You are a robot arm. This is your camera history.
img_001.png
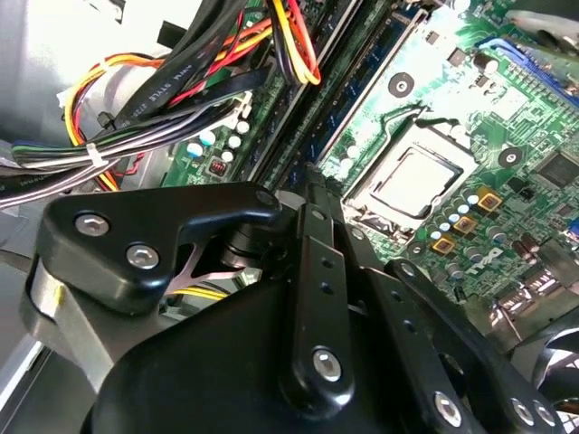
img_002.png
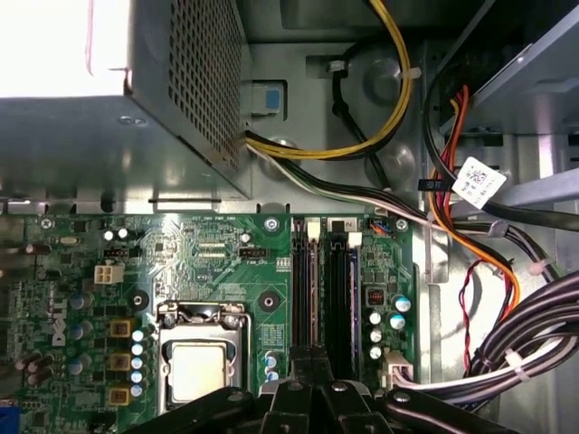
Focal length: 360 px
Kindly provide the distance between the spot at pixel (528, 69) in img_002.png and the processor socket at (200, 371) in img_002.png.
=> 8.0 inches
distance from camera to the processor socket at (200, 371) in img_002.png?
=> 7.6 inches
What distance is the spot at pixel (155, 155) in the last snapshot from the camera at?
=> 4.3 inches
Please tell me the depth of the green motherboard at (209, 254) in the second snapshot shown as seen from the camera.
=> 8.0 inches
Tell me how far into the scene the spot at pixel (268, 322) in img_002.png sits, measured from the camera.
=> 7.8 inches
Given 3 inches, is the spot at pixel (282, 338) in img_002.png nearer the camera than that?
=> No
